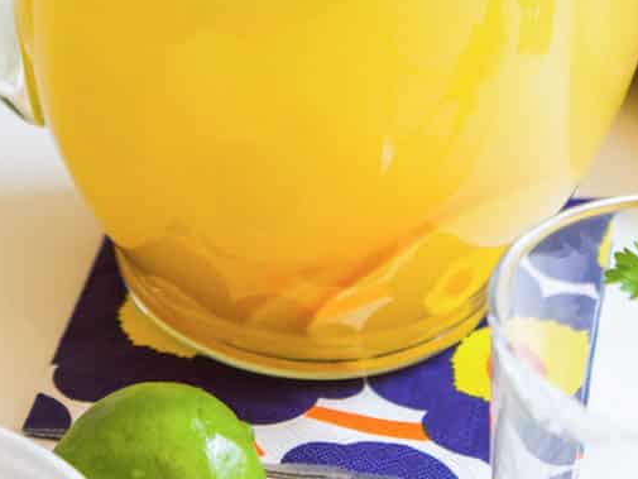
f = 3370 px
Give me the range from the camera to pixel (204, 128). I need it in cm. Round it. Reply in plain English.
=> I'd estimate 70 centimeters.
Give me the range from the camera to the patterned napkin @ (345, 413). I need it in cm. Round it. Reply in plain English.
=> I'd estimate 73 centimeters.
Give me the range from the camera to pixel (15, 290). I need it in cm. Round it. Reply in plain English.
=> I'd estimate 76 centimeters.
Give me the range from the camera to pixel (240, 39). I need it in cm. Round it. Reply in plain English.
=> I'd estimate 68 centimeters.
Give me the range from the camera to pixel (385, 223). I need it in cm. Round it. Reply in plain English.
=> I'd estimate 71 centimeters.
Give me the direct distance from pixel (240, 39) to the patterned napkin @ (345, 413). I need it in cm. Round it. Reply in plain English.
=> Looks like 10 centimeters.
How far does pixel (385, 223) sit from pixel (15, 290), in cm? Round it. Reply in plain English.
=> 10 centimeters or so.
